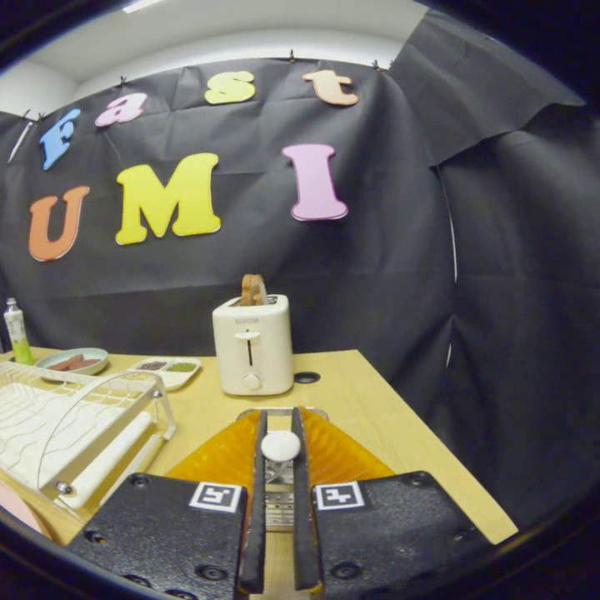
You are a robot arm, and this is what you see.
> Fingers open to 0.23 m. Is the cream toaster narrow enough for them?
yes
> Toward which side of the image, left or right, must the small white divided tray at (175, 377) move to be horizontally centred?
right
